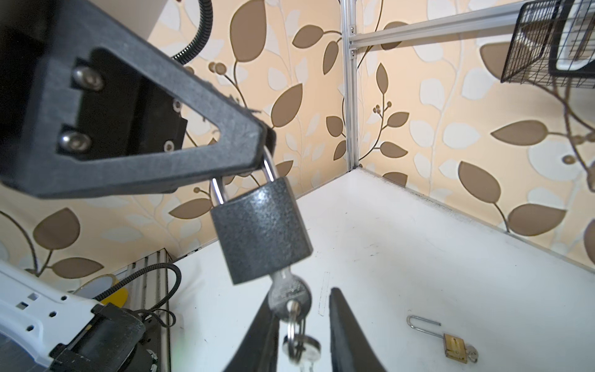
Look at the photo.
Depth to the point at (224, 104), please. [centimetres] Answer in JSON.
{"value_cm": 7.3}

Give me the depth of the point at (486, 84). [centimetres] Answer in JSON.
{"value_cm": 45.1}

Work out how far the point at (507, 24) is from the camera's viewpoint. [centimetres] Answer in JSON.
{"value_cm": 37.7}

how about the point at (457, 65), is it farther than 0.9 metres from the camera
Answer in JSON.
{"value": false}

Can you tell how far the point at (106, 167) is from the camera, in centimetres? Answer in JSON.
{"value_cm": 7.1}

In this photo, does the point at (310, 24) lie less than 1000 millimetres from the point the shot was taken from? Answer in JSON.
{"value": true}

